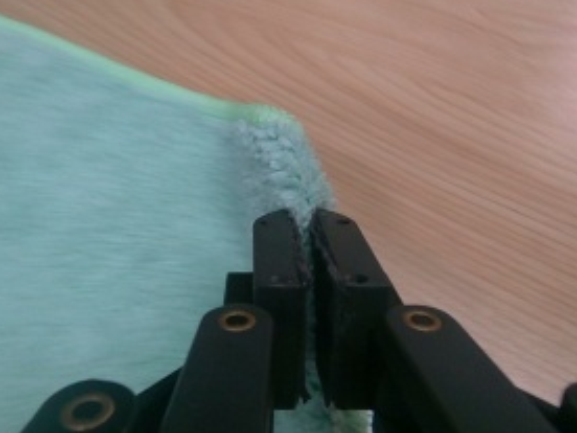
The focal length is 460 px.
Work out how far the spot at (147, 118) is from the camera's viewpoint.
16.5 centimeters
distance from camera to the table at (534, 107)?
15.7 centimeters
Could you work out the distance between the spot at (53, 360) and the spot at (141, 118)?
8.9 centimeters
How far is the spot at (517, 275) from me, looking through this camera?
12.6 centimeters
What's the distance to the spot at (53, 360) from the camera position?
12.0 centimeters
Compute the norm of the vector from the spot at (258, 120) to the table at (534, 107).
9.3 centimeters
Find the depth of the spot at (469, 80).
16.5 centimeters
Could you work out the distance between the spot at (147, 118) and the spot at (469, 80)?
11.7 centimeters
